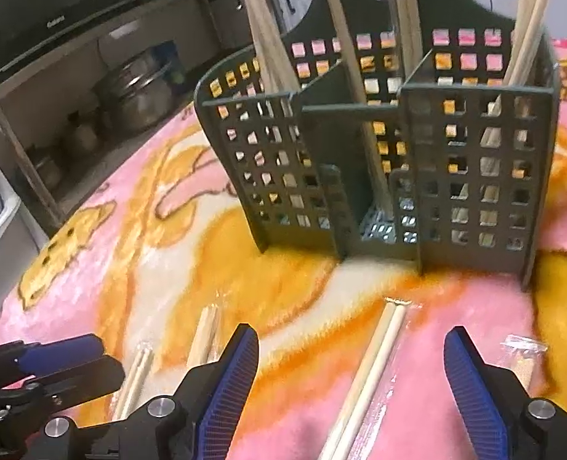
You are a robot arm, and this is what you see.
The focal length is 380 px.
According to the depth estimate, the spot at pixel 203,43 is 156.4 cm from the camera.
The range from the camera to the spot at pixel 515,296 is 16.6 cm.
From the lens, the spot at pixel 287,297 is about 21.9 cm away.
